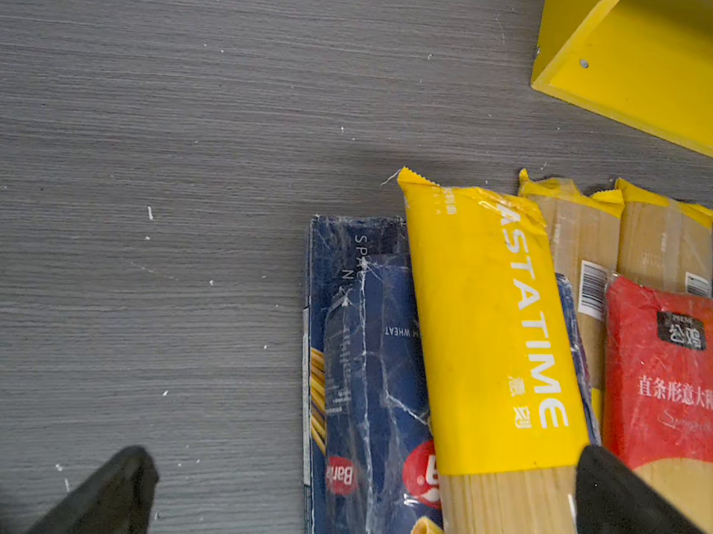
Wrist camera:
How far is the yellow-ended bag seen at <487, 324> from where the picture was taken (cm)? 22.7
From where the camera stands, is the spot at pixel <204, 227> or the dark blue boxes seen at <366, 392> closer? dark blue boxes seen at <366, 392>
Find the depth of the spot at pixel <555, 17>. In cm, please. 38.9
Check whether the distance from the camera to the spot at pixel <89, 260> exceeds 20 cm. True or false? True.
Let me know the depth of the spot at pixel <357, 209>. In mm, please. 347
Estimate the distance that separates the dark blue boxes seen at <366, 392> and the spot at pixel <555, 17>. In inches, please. 14.5
